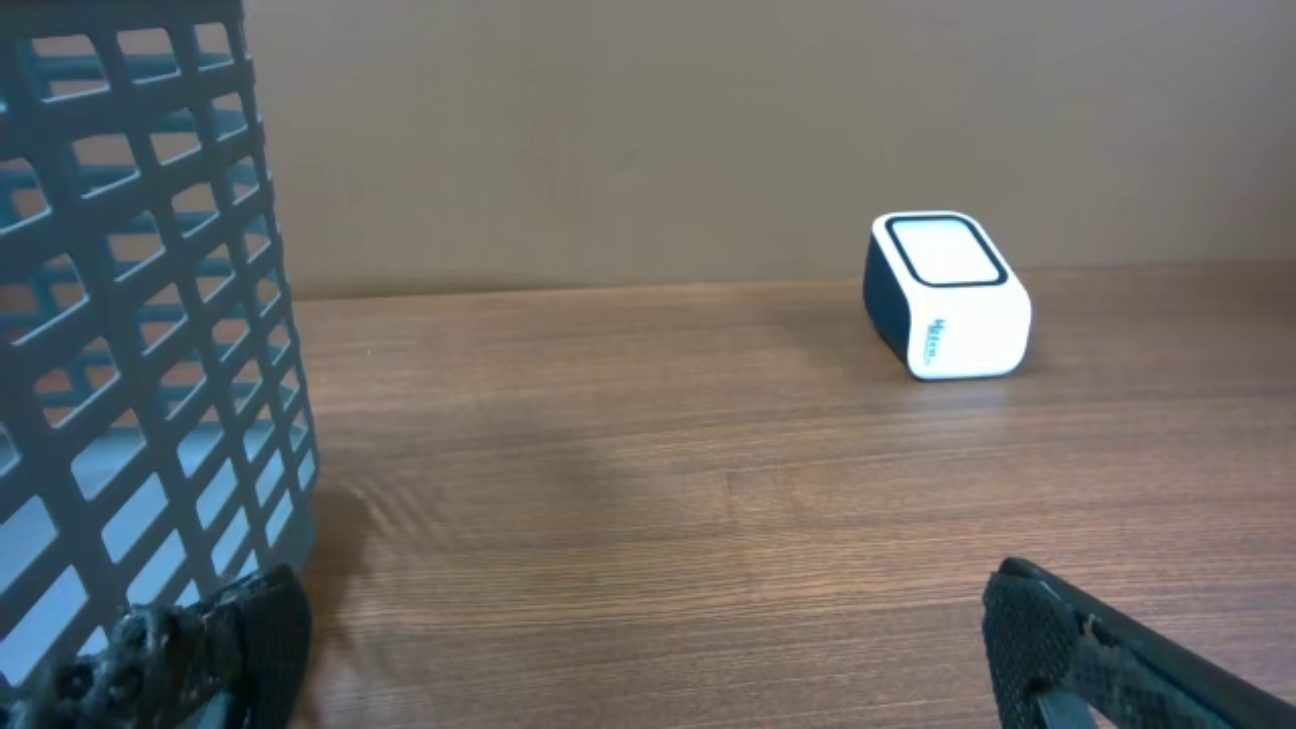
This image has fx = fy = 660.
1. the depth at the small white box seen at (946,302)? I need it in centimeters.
Roughly 44.9 cm.
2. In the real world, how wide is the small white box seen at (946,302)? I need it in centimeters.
It's about 12.0 cm across.
